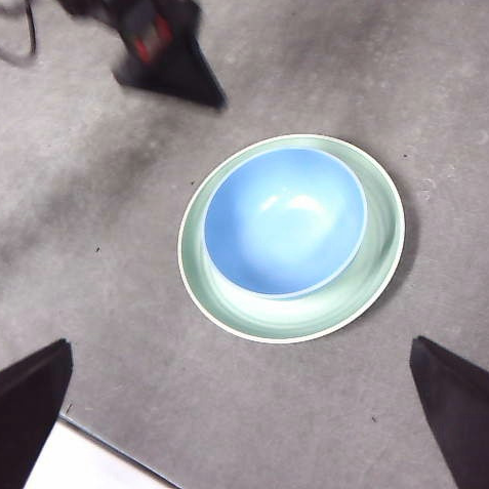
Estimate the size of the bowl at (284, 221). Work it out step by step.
Actual size ≈ 13.3 cm
Edges: (204, 222), (366, 222)
Size in pixels = 366 − 204 = 162 px
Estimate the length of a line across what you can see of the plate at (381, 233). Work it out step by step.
Actual size ≈ 19.8 cm
Edges: (178, 238), (403, 238)
Size in pixels = 403 − 178 = 225 px
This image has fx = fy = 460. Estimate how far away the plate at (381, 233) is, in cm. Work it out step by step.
Distance = focal length × actual size / size in pixels = 460 × 19.8 / 225 = 40.5 cm
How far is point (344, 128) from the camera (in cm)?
45.8
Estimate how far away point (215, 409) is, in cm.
38.2
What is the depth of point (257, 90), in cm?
51.2
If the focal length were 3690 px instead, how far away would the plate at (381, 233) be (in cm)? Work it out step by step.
Distance = focal length × actual size / size in pixels = 3690 × 19.8 / 225 = 324.7 cm
